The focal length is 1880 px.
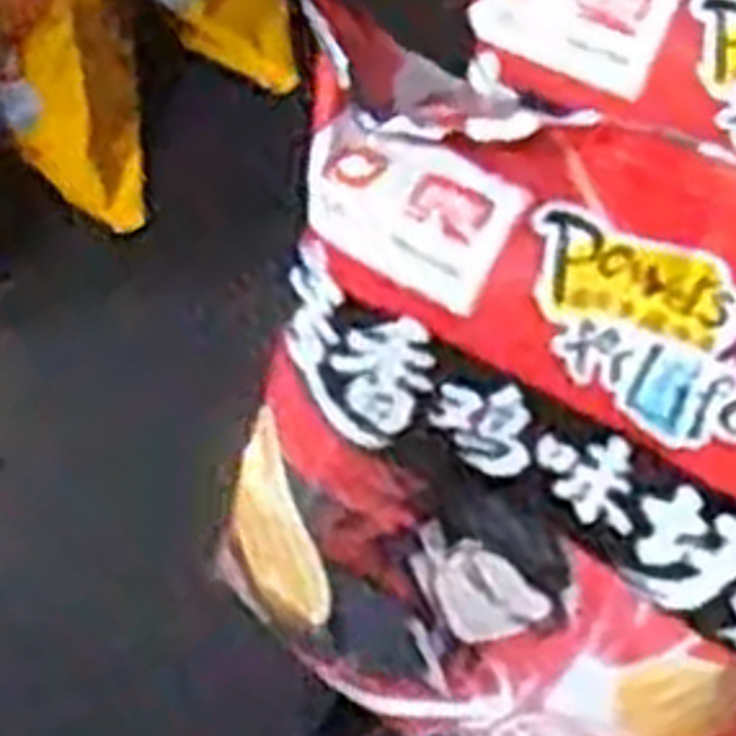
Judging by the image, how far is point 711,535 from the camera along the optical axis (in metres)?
0.302

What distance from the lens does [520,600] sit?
0.337 m

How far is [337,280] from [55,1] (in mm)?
164

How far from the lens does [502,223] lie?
301mm

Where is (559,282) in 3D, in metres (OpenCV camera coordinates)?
(0.030, -0.013, 0.297)

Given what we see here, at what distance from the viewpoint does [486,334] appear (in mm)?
304

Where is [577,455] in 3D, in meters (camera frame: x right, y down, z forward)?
(0.034, 0.014, 0.311)

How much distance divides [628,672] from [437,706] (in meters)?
0.047

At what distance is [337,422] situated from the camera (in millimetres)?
332

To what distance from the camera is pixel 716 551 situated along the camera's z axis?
0.303 metres

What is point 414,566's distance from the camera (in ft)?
1.130

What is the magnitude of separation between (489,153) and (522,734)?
111 mm

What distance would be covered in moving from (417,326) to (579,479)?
36 mm

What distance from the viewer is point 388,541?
34.4 centimetres

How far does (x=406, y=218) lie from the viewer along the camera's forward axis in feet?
1.002

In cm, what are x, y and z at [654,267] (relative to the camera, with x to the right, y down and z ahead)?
(4.4, -1.6, 29.4)

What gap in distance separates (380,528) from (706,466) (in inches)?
2.76
